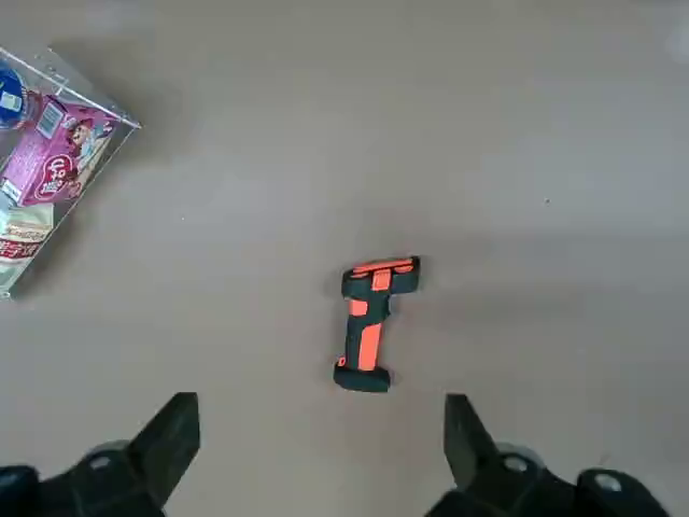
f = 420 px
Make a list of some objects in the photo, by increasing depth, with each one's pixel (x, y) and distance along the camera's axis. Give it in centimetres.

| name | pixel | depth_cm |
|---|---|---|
| clear plastic bin | [29, 78] | 43.4 |
| pink box | [55, 156] | 48.6 |
| white and red packet | [23, 231] | 51.2 |
| orange and black drill | [368, 288] | 53.7 |

